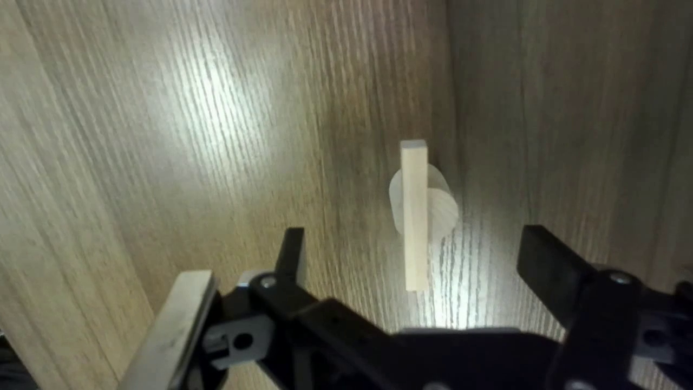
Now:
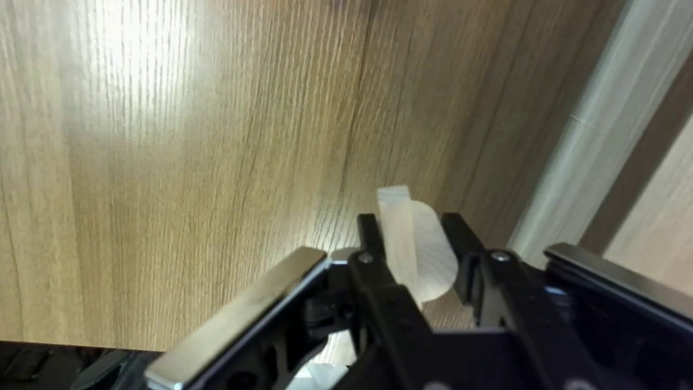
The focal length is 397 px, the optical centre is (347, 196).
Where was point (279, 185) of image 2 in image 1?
[378, 236]
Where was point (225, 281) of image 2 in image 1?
hidden
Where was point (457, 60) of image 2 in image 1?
out of view
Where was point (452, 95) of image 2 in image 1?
[607, 35]
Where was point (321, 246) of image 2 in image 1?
[456, 298]
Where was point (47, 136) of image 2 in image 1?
[108, 248]
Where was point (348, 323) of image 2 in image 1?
on the gripper
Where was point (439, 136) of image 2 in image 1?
[598, 105]
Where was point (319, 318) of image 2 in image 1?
on the gripper
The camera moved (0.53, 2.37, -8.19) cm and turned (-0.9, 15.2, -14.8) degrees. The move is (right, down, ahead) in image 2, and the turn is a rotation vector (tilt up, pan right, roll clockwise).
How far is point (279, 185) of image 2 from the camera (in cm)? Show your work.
In image 1: (378, 236)
Lens distortion: small
With the camera's turn undone = (378, 236) rotated by (0.9, -15.2, 14.8) degrees = (262, 223)
Parallax in y = 223 - 185 = 38 px
Pixels from centre = 223 - 196 = 27 px
Depth = (focal length * move down - pixels from centre * move ahead) / parallax = (397 * 2.37 - 27 * (-8.19)) / 38 = (940.89 - (-221.13)) / 38 = 1162.02 / 38 = 30.6 cm
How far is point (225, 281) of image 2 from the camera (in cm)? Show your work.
In image 1: hidden, so can't triangulate
Depth ~ 34.3 cm
